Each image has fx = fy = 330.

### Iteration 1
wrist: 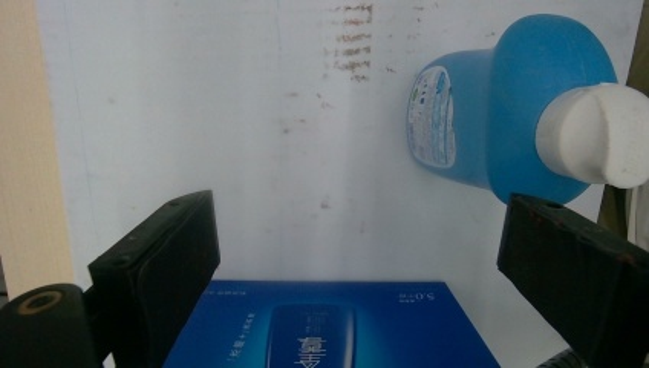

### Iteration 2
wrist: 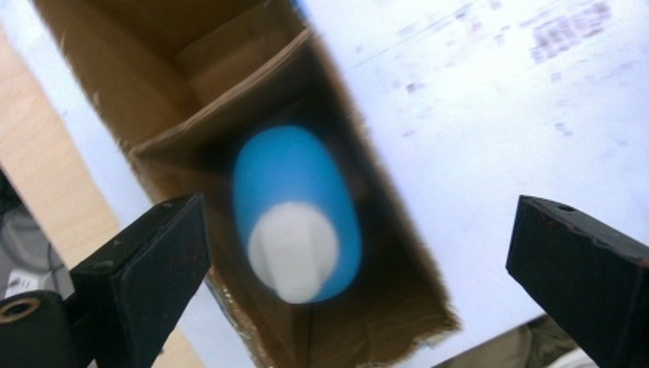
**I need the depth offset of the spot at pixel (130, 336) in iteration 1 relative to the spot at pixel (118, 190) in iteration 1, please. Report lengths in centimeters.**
-23.9 cm

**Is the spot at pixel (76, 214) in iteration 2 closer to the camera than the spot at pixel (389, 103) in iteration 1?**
no

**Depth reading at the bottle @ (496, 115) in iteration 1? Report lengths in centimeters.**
13.6 cm

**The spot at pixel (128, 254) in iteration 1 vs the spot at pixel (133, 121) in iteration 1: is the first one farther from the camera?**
no

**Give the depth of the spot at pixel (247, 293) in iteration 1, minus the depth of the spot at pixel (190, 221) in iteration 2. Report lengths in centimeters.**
21.3 cm

